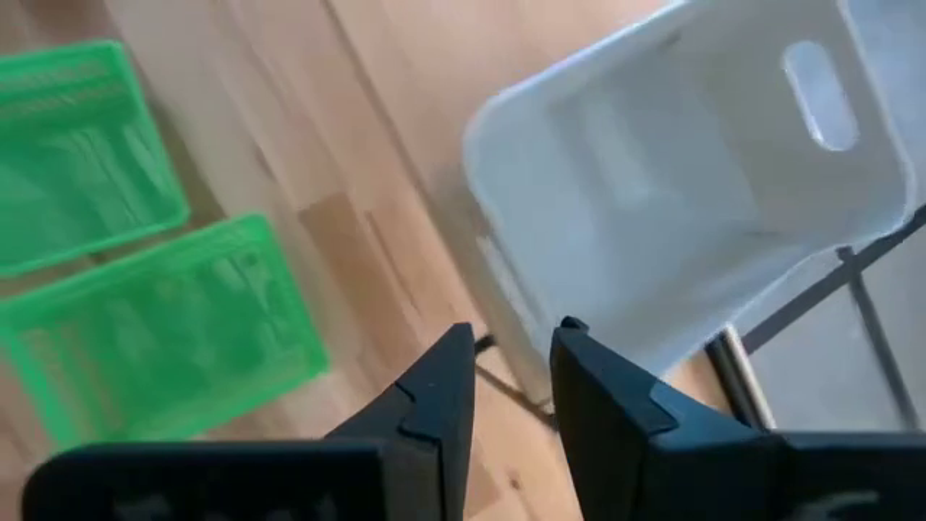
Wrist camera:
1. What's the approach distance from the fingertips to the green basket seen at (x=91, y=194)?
About 21 cm.
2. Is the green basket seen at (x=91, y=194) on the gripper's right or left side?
Left.
